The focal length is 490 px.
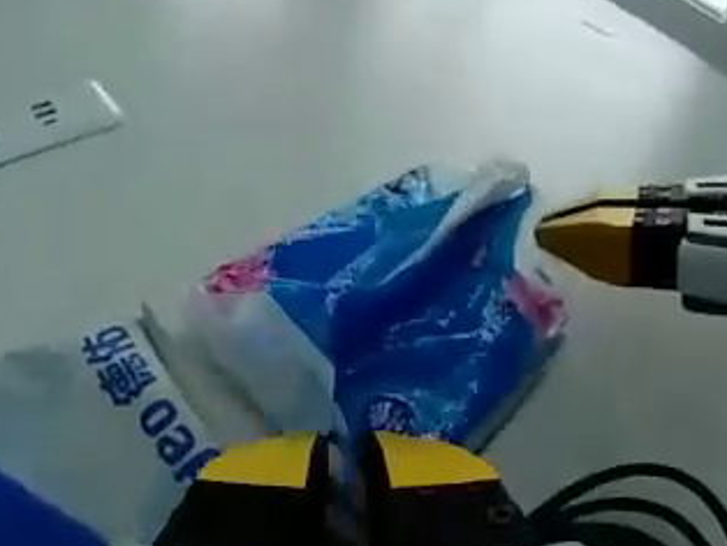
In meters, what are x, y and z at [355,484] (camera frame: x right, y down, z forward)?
(-0.002, 0.054, 0.117)

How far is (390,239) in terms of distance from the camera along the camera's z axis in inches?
5.55

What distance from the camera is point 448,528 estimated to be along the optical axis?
75mm

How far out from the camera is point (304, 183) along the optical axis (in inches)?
9.52

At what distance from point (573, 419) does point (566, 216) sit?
0.084 m

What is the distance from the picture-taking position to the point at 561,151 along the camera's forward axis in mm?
325

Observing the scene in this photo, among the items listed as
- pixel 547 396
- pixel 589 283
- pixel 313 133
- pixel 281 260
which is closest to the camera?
pixel 281 260

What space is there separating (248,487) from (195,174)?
17.7cm

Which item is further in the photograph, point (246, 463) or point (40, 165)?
point (40, 165)

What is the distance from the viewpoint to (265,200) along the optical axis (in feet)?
0.747

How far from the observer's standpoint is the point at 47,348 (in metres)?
0.142

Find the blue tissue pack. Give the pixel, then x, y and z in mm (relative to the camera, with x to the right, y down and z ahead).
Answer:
(399, 301), at (10, 8, 133)

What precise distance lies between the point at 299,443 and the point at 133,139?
20.0 cm

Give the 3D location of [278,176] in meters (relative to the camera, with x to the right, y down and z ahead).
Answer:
(-0.043, -0.048, 0.242)

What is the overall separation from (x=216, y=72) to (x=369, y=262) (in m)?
0.230

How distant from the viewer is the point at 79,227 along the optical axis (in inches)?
7.52

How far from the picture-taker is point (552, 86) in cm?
40.6

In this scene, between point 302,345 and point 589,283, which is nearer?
point 302,345
